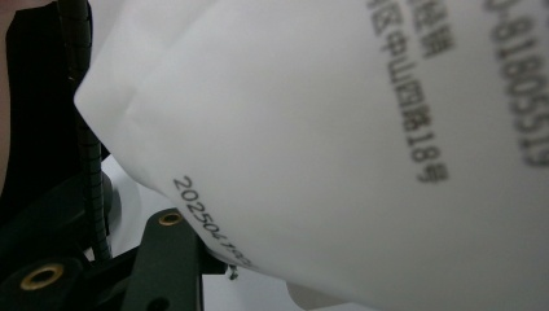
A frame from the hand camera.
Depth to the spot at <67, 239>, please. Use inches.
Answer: I'd estimate 10.7 inches.
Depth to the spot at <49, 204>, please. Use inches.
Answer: I'd estimate 11.3 inches.
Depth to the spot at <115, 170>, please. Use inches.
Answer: I'd estimate 14.0 inches.
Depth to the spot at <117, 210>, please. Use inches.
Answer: I'd estimate 11.8 inches.
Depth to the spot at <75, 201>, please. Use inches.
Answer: I'd estimate 11.3 inches.
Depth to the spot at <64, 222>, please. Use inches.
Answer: I'd estimate 10.7 inches.
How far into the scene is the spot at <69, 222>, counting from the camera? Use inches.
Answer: 10.7 inches.
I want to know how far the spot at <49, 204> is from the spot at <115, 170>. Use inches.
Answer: Somewhere around 3.2 inches.
